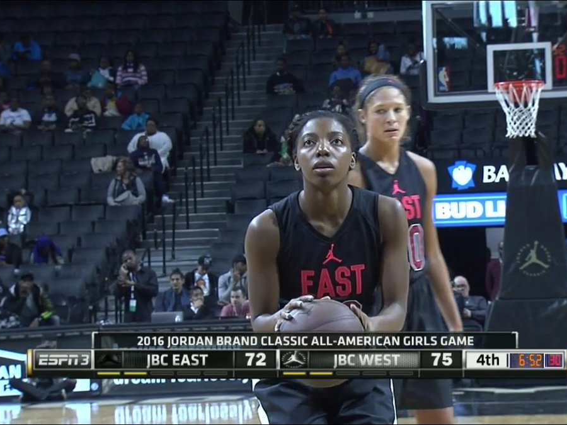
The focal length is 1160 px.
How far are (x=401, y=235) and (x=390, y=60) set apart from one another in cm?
1242

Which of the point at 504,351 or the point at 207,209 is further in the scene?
the point at 207,209

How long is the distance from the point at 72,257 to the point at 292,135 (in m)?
10.9

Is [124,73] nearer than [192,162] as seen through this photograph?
No

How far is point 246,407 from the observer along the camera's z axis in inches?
400

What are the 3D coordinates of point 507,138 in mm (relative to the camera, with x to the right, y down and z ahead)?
(2343, -771, 12125)

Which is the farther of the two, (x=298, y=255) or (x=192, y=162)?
(x=192, y=162)

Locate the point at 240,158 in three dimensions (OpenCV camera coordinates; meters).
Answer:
(-0.54, -0.67, 14.56)

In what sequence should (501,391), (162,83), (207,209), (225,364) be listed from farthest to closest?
(162,83)
(207,209)
(501,391)
(225,364)

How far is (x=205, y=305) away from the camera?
36.3 feet

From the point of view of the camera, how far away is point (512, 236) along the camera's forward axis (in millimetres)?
10607

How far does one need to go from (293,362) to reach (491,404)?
7.48 meters

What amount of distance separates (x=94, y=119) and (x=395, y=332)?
14.4 meters

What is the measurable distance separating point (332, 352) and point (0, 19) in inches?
745

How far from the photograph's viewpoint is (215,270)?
36.4ft

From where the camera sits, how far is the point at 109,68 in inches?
717

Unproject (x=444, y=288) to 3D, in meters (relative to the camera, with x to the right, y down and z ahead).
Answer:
(0.68, 0.32, 4.94)

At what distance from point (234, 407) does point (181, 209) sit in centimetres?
387

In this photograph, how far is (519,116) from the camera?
10.5 m

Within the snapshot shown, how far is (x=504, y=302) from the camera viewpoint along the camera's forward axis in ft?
34.5

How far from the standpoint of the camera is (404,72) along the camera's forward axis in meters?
14.5

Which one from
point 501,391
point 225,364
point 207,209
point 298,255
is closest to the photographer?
point 225,364

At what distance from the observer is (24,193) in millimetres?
15168
